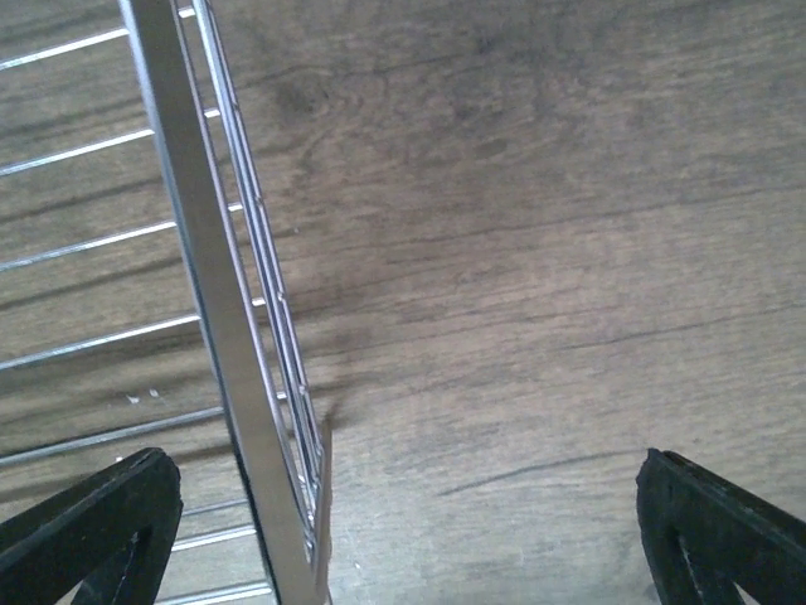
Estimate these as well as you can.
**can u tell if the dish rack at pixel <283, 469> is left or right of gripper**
Pretty sure it's left.

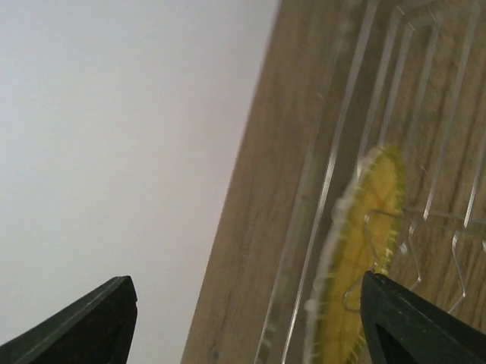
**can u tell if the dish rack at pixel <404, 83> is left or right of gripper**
Pretty sure it's right.

